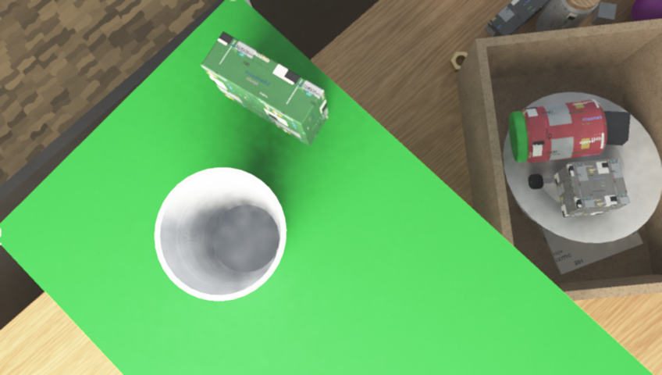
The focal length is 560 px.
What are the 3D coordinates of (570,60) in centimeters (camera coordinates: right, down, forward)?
(40.7, -21.6, 95.1)

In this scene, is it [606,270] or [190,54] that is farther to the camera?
[606,270]

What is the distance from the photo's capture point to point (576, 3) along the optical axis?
2.851 ft

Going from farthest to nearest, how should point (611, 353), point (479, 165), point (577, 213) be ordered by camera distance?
point (479, 165) > point (577, 213) > point (611, 353)

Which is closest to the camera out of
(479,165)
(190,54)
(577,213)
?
(190,54)

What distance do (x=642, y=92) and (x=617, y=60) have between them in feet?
0.27

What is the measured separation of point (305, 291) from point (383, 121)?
61.5 centimetres

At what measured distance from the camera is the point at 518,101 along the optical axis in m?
1.00

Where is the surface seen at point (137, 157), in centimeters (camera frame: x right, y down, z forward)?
(-16.1, -2.5, 46.3)

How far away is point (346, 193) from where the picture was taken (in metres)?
0.45

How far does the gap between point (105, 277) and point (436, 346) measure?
0.882ft

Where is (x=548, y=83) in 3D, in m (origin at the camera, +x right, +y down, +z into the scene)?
(0.391, -0.186, 1.004)

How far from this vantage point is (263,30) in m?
0.47

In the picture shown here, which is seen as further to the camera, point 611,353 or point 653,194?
point 653,194

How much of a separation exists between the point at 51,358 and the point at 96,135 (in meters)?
0.69

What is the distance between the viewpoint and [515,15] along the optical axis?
0.99 meters

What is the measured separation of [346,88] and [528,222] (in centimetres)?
40.1

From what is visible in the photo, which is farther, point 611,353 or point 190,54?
point 190,54

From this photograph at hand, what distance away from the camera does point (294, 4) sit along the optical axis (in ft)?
3.68

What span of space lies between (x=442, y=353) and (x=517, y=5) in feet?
2.48

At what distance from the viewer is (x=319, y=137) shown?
18.02 inches

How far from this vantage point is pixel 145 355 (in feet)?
1.45

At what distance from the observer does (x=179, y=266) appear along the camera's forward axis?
0.38 metres
